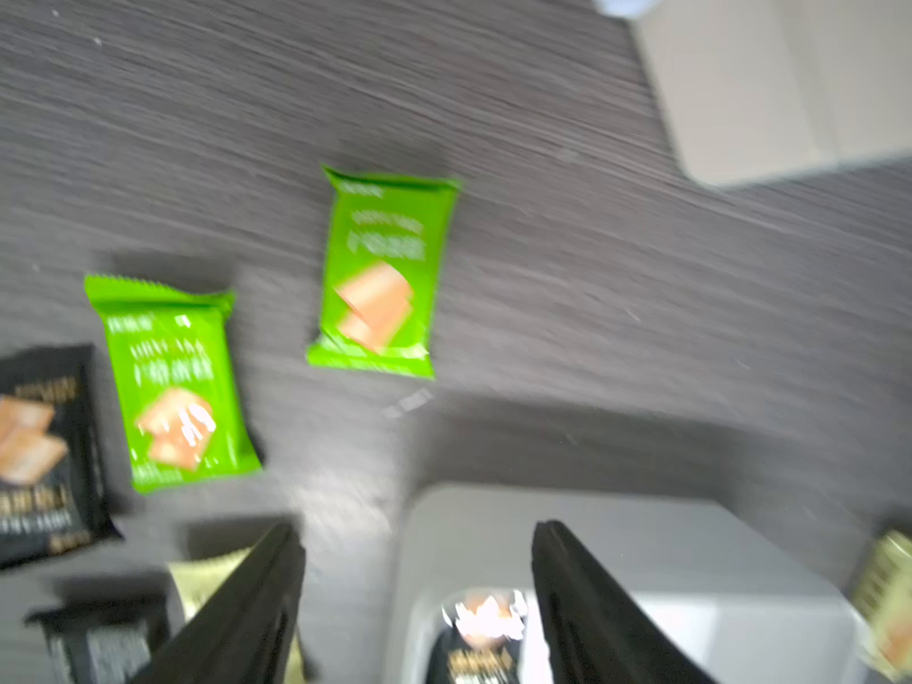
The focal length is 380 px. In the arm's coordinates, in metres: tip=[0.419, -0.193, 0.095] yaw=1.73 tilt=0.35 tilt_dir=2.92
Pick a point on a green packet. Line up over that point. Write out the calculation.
Green packet: at (189, 443)
Where the gripper would land: (380, 424)
Gap right in the picture ≈ -0.078 m
Gap up in the picture ≈ 0.001 m
Picture right, in the arm's axes = (cos(yaw), sin(yaw)) = (cos(1.73), sin(1.73)) = (-0.159, 0.987)
Picture up, in the arm's axes = (-sin(yaw), cos(yaw)) = (-0.987, -0.159)
Move = gap right · picture right + gap up · picture up = -0.078 · (-0.159, 0.987) + 0.001 · (-0.987, -0.159) = (0.011, -0.077) m
Goal = tip + move = (0.419, -0.193) + (0.011, -0.077) = (0.430, -0.270) m
Distance to move = √(0.011² + (-0.077)²) = 0.078 m
Lined up already (within 0.02 m)? 0.078 ≥ 0.02, so no
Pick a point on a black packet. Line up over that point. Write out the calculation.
Black packet: at (14, 404)
Where the gripper would land: (380, 424)
Gap right in the picture ≈ -0.138 m
Gap up in the picture ≈ 0.019 m
Picture right, in the arm's axes = (cos(yaw), sin(yaw)) = (cos(1.73), sin(1.73)) = (-0.159, 0.987)
Picture up, in the arm's axes = (-sin(yaw), cos(yaw)) = (-0.987, -0.159)
Move = gap right · picture right + gap up · picture up = -0.138 · (-0.159, 0.987) + 0.019 · (-0.987, -0.159) = (0.003, -0.139) m
Goal = tip + move = (0.419, -0.193) + (0.003, -0.139) = (0.422, -0.332) m
Distance to move = √(0.003² + (-0.139)²) = 0.139 m
Lined up already (within 0.02 m)? 0.139 ≥ 0.02, so no
